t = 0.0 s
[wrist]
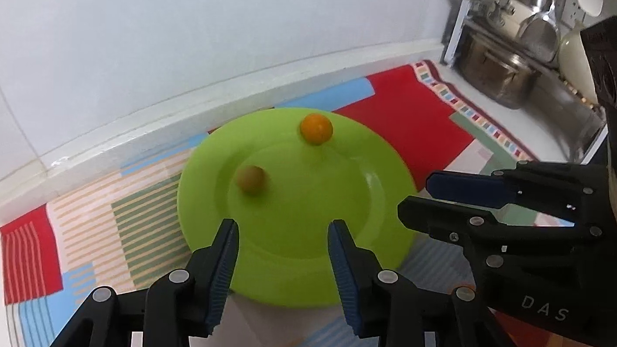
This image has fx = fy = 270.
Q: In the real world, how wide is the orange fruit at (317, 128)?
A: It measures about 1.4 inches.
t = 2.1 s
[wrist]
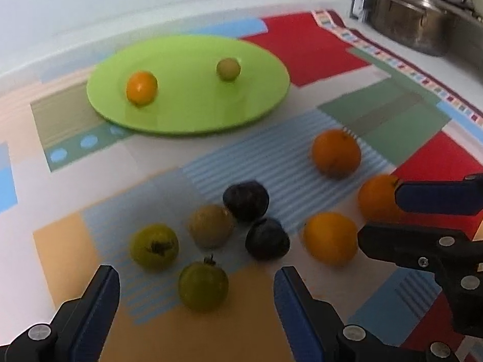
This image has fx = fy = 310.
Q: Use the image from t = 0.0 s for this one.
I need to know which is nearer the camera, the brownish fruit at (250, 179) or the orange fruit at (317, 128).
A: It's the brownish fruit.
